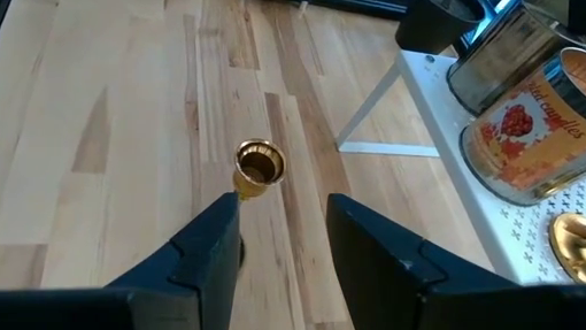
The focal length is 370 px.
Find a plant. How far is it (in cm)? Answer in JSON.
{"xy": [447, 0], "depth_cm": 60.3}
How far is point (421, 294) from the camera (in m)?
0.059
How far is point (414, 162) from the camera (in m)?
0.495
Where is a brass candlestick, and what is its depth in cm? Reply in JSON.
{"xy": [259, 154], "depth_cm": 23.4}
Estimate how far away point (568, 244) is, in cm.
26.0
